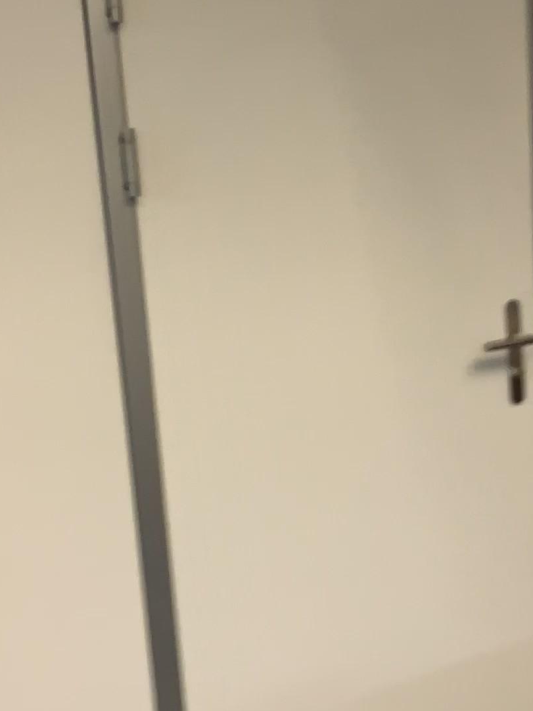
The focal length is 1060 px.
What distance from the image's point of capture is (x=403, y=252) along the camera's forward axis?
2221 millimetres

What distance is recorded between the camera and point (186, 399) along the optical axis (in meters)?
2.00

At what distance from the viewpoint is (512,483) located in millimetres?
2440

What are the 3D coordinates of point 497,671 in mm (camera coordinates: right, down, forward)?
(525, 722, 2481)

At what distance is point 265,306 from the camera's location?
2.07 metres

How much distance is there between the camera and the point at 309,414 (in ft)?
7.05

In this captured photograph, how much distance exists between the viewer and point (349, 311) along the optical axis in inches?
85.4

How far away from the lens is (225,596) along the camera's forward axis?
2094mm

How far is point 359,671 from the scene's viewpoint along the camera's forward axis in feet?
7.47

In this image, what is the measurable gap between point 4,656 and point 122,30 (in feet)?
3.71

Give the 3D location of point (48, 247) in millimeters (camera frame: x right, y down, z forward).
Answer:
(-380, -189, 1834)

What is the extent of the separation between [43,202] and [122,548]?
650mm

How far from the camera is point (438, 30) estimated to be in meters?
2.20

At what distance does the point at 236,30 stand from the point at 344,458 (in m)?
0.88

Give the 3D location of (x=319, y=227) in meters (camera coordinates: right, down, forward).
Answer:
(0.10, -0.25, 2.11)
